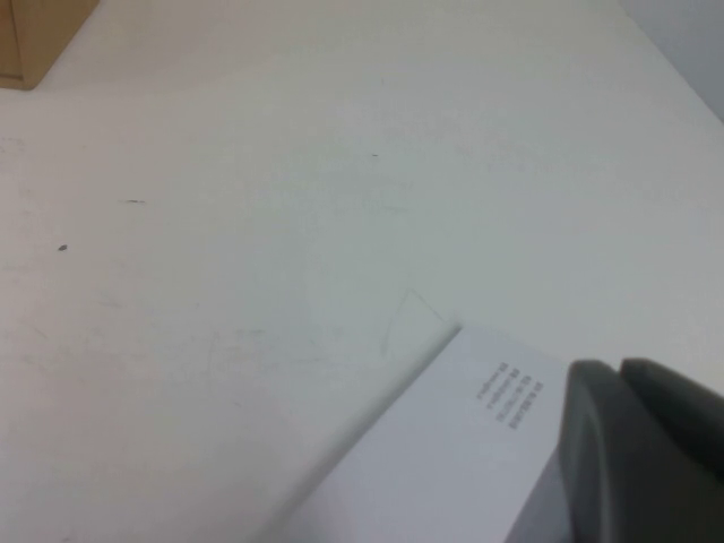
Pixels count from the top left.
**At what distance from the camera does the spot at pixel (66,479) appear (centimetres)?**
Roughly 23.5 cm.

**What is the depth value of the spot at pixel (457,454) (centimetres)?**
Roughly 26.0 cm.

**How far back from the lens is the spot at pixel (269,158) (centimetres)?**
Roughly 40.9 cm.

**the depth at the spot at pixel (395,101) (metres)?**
Roughly 0.489 m.

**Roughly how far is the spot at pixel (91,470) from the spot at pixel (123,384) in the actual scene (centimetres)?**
Roughly 3.9 cm.

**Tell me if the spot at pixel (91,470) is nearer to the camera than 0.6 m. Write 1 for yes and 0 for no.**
1

